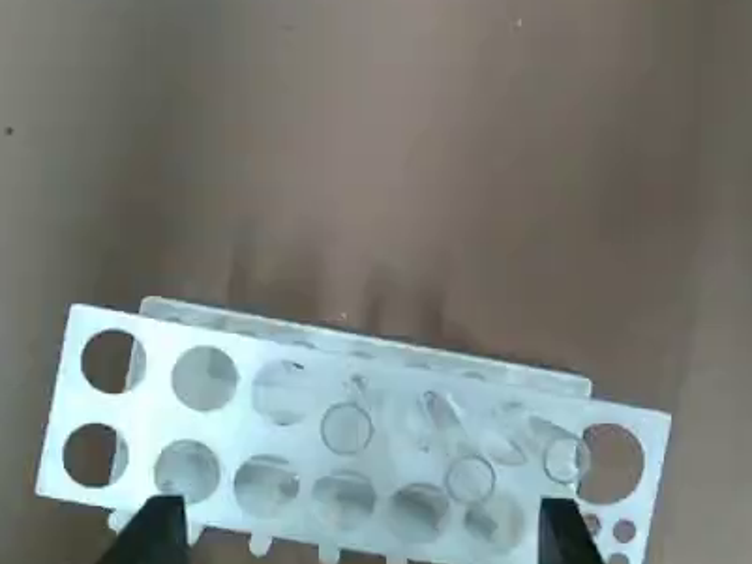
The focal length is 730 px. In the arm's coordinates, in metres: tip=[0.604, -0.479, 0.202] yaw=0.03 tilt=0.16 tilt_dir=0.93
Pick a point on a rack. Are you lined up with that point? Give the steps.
Rack: at (100, 407)
Where the gripper would land: (356, 425)
Offset right in the picture ≈ -0.090 m
Offset up in the picture ≈ 0.008 m
Picture right, in the arm's axes = (cos(yaw), sin(yaw)) = (cos(0.03), sin(0.03)) = (1.000, 0.030)
Picture up, in the arm's axes = (-sin(yaw), cos(yaw)) = (-0.030, 1.000)
Move = offset right · picture right + offset up · picture up = -0.090 · (1.000, 0.030) + 0.008 · (-0.030, 1.000) = (-0.090, 0.005) m
New position = tip + move = (0.604, -0.479) + (-0.090, 0.005) = (0.514, -0.474) m
Distance to move = √((-0.090)² + 0.005²) = 0.090 m
Lined up (within 0.02 m)? 0.090 ≥ 0.02, so no
